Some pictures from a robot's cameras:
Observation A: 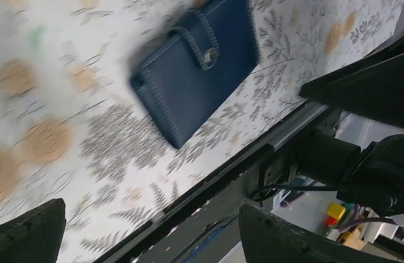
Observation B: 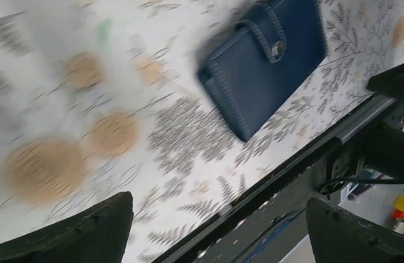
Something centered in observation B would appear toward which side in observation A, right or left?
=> left
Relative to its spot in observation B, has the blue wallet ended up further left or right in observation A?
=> left
